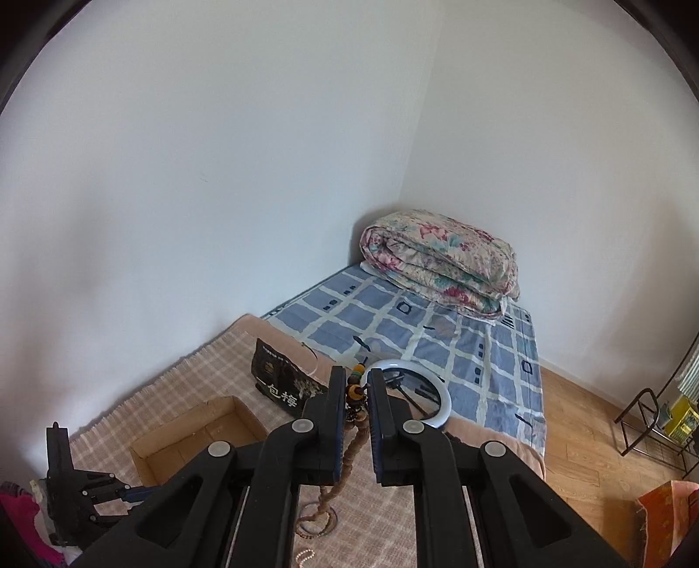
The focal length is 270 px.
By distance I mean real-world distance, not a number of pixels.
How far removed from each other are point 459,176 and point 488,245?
21.09 inches

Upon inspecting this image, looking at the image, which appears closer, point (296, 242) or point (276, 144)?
point (276, 144)

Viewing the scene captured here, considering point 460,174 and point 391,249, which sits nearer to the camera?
point 391,249

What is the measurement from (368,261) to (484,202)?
0.763 metres

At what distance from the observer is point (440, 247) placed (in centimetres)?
104.5

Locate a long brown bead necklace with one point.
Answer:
(355, 443)

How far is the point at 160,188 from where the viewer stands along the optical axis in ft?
1.214

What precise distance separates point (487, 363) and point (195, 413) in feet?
3.028

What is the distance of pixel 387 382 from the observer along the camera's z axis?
692 mm

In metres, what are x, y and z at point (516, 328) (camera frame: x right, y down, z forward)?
(0.828, 0.124, 1.165)

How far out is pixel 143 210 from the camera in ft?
1.174

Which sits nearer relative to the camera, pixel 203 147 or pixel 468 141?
pixel 203 147

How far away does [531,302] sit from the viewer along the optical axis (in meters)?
1.362

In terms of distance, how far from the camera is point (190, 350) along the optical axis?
61.1 centimetres

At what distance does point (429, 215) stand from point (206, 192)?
1.060 metres

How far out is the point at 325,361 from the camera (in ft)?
2.366

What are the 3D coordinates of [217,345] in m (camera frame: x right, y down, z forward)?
(-0.359, 0.112, 0.656)

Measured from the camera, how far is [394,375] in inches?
28.43
